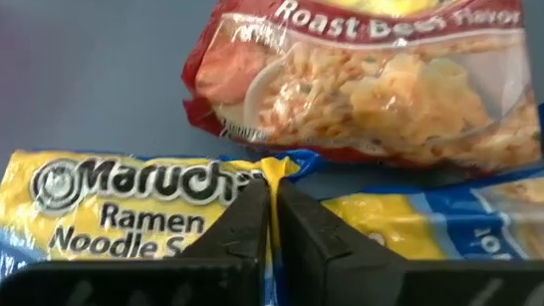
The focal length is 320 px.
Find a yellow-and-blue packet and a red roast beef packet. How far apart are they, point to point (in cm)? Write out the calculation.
Yellow-and-blue packet: pixel (119, 214), depth ≈ 10.8 cm
Red roast beef packet: pixel (368, 64), depth ≈ 11.0 cm
Difference in the image plane ≈ 9.9 cm
Depth difference = 11.0 - 10.8 = 0.2 cm
Distance = √(difference in the image plane² + depth difference²) = √(9.9² + 0.2²) = 9.9 cm
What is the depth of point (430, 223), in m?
0.098
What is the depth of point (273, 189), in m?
0.099
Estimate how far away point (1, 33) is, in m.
0.197
